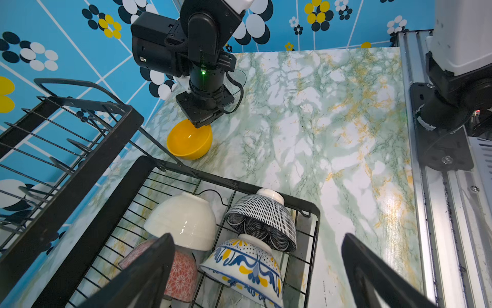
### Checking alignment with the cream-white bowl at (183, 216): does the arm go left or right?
left

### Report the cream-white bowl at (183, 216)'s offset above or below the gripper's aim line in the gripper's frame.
11 cm down

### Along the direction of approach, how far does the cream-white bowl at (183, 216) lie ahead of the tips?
around 12 cm

